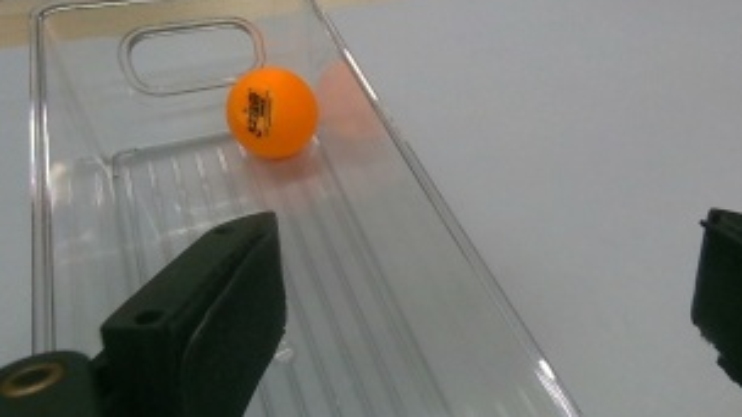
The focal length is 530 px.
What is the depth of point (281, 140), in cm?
23.5
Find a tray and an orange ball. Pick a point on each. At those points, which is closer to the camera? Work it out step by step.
Tray: pixel (408, 408), depth ~ 18.4 cm
Orange ball: pixel (274, 106), depth ~ 22.6 cm
Compare the depths: 18.4 < 22.6
Answer: tray
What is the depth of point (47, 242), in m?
0.126
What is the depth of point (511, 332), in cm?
20.8
